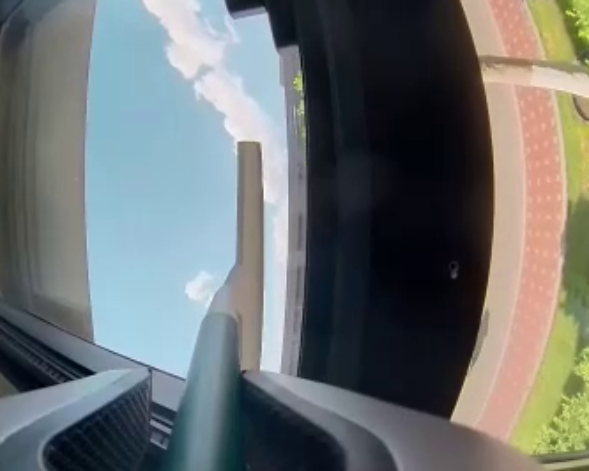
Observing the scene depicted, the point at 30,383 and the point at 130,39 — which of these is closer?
the point at 30,383

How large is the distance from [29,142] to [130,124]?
33.6 centimetres

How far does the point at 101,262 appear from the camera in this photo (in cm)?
39.2

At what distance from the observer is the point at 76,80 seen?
367 mm

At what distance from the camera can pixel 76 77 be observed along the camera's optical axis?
1.200 ft

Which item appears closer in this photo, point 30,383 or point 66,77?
point 30,383

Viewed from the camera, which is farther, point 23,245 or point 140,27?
point 23,245

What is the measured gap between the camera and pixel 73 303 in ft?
1.35

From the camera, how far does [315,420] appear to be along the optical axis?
0.07 metres

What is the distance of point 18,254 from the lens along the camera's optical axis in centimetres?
41.8

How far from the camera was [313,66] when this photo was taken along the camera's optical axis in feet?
0.50

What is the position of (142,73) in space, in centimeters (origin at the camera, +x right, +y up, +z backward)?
(-22.7, 27.0, -34.7)

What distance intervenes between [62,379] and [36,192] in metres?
0.46

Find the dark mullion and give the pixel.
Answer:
(382, 119)

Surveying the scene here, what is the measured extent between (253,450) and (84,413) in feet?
0.21

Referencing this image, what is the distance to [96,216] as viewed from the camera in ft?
1.28

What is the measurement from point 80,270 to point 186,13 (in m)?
0.50

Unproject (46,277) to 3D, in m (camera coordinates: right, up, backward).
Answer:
(-0.544, -0.095, -0.426)
